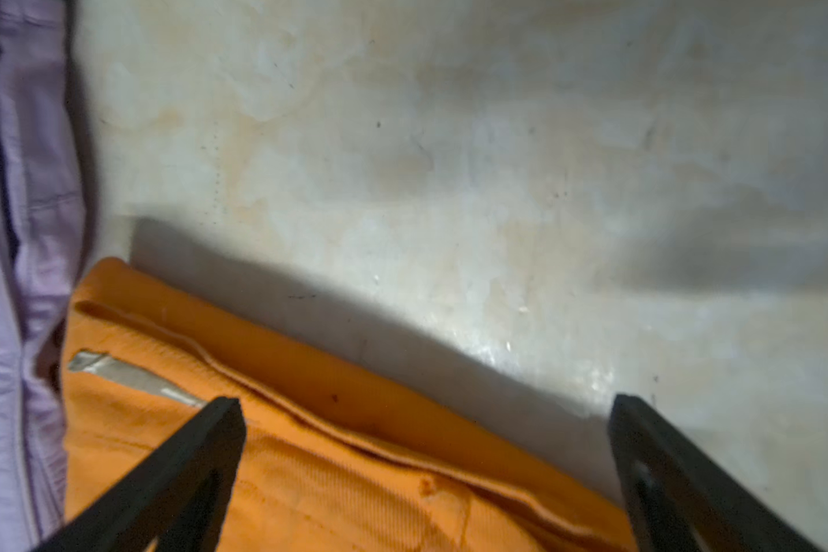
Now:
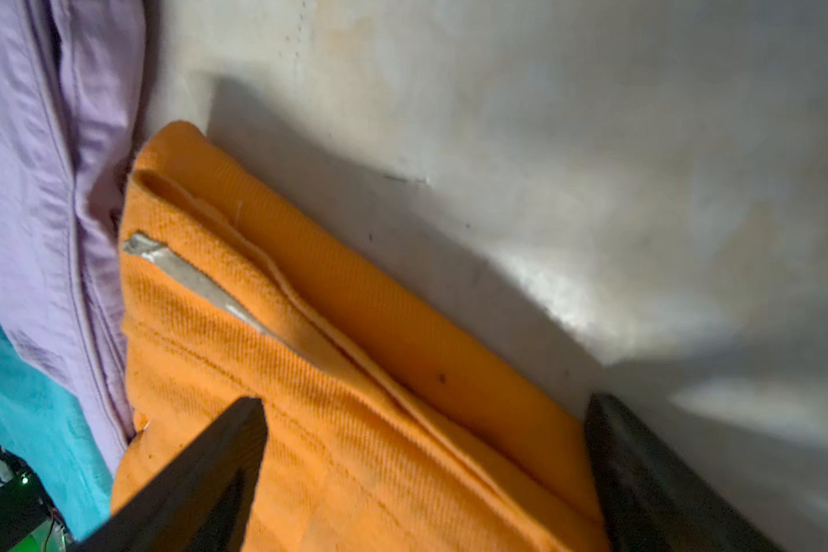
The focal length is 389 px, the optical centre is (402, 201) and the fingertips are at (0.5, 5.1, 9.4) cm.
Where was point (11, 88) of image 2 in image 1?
out of view
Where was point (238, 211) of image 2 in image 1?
[163, 314]
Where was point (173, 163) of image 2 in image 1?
[105, 290]
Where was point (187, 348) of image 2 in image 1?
[128, 441]
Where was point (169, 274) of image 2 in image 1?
[110, 379]
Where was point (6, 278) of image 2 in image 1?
out of view
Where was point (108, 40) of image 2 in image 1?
[58, 234]
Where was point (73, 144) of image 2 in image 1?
[23, 318]
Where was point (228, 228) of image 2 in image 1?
[157, 328]
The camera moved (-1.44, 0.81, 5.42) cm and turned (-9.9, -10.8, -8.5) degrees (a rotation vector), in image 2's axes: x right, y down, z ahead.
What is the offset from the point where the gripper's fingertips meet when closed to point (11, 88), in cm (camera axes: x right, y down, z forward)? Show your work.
In image 1: out of view, so can't triangulate
Depth ≈ 13.0 cm
Right of the camera ≈ -13.2 cm
Down from the camera ≈ -3.5 cm
From the fingertips = (right, down, depth) - fingertips = (-13.2, -3.5, 13.0) - (0.5, 5.1, 9.4) = (-13.7, -8.6, 3.6) cm
Is that point where the fingertips would close? no
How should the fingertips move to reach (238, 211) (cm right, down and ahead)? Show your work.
In image 1: (163, 314)
Lens distortion: small, but non-square pixels can throw off triangulation
Depth ≈ 10.5 cm
Right of the camera = (x - centre x) * depth / focal length = (238 - 402) * 10.5 / 389 = -4.4 cm
Down from the camera = (y - centre y) * depth / focal length = (211 - 201) * 10.5 / 389 = 0.3 cm
From the fingertips = (right, down, depth) - fingertips = (-4.4, 0.3, 10.5) - (0.5, 5.1, 9.4) = (-4.9, -4.8, 1.1) cm
Is that point where the fingertips would close? no
